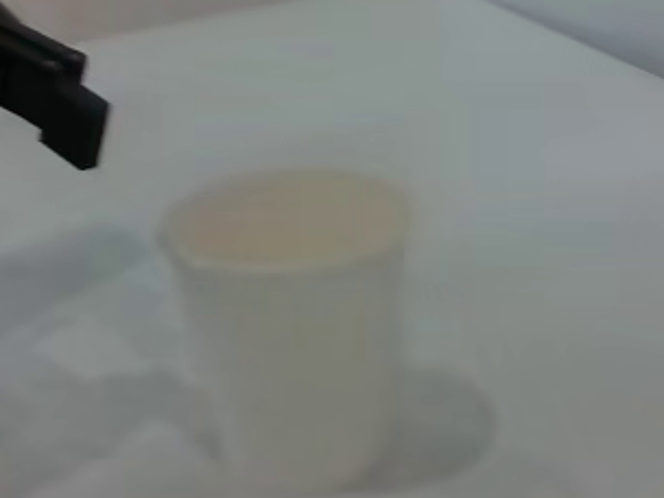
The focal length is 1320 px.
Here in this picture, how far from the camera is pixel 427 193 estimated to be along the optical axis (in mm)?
562

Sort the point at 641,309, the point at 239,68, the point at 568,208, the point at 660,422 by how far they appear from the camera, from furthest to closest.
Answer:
the point at 239,68 → the point at 568,208 → the point at 641,309 → the point at 660,422

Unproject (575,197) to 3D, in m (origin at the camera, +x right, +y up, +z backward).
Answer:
(0.102, 0.021, -0.551)

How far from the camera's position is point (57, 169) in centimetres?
60.2

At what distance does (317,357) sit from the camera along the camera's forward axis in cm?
35.3

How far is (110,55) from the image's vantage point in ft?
2.441

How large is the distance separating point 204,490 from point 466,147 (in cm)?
26.5

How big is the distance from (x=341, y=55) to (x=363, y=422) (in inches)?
15.12

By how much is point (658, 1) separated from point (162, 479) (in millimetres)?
395

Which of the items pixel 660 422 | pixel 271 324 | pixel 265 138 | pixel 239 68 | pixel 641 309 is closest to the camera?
pixel 271 324

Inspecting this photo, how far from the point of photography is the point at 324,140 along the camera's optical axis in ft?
2.032

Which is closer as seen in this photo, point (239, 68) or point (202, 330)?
point (202, 330)

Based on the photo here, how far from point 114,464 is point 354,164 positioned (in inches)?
9.09

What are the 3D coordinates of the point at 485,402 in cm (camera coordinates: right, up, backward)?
(4.9, -4.9, -42.0)

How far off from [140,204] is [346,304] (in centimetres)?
23.8

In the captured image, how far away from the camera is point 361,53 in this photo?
72.8 centimetres

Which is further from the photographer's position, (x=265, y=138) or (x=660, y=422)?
(x=265, y=138)

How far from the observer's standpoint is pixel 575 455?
0.393 metres

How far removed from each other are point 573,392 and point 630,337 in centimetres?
4.1

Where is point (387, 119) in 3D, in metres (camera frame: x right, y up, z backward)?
(0.027, 0.063, -0.641)

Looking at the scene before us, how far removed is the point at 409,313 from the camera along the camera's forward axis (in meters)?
0.472

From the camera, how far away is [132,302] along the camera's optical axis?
49.0cm

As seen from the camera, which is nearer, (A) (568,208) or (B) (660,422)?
(B) (660,422)
